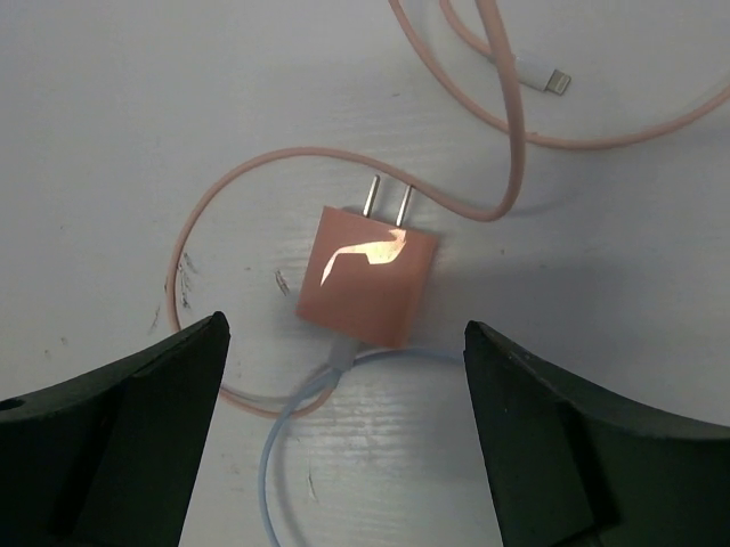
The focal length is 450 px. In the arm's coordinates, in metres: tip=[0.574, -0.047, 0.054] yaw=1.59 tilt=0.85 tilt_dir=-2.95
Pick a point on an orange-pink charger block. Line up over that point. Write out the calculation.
Orange-pink charger block: at (367, 278)
Where the gripper would land: (347, 328)
Error right in the picture ~ 0.007 m
Error up in the picture ~ 0.017 m
Picture right, in the arm's axes = (cos(yaw), sin(yaw)) = (cos(1.59), sin(1.59)) = (-0.019, 1.000)
Picture up, in the arm's axes = (-sin(yaw), cos(yaw)) = (-1.000, -0.019)
Move = error right * picture right + error up * picture up = 0.007 * (-0.019, 1.000) + 0.017 * (-1.000, -0.019) = (-0.017, 0.007) m
Target = tip + move = (0.574, -0.047) + (-0.017, 0.007) = (0.557, -0.040) m
Distance to move = sqrt((-0.017)**2 + 0.007**2) = 0.018 m
Lined up already (within 0.02 m)? 0.018 < 0.02, so yes
